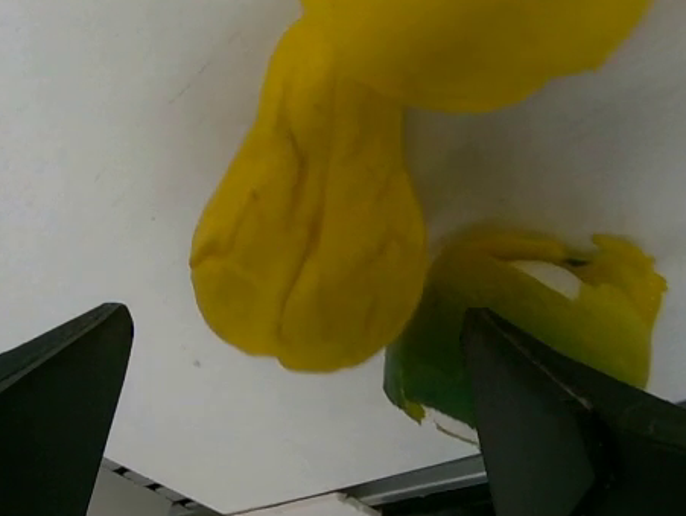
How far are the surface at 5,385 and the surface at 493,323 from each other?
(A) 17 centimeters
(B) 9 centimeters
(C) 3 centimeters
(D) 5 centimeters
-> (B)
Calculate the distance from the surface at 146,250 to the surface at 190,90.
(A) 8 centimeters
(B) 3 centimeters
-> (A)
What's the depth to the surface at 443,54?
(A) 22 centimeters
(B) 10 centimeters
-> (B)
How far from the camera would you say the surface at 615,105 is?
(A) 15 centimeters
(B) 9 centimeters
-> (A)
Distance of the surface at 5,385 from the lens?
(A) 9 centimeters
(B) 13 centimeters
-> (A)
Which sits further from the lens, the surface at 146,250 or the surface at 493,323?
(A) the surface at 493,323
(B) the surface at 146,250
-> (B)
